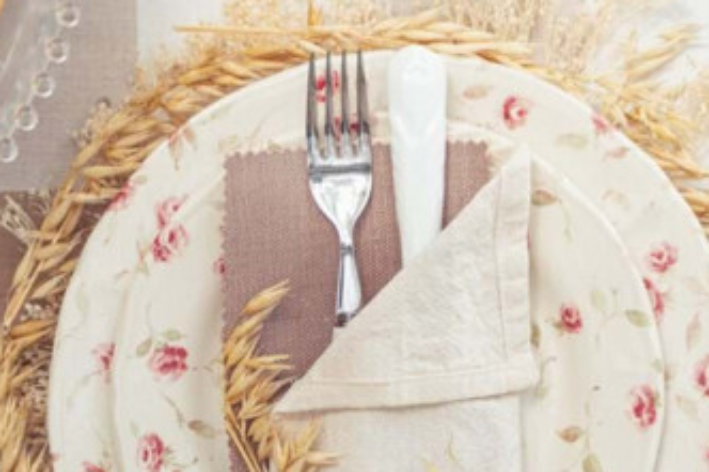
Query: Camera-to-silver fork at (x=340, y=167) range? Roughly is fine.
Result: 68 cm.
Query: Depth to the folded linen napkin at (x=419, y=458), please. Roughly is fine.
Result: 68 cm.
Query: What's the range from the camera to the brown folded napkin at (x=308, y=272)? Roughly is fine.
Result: 68 cm.
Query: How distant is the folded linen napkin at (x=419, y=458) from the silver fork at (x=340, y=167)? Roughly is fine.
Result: 12 cm.
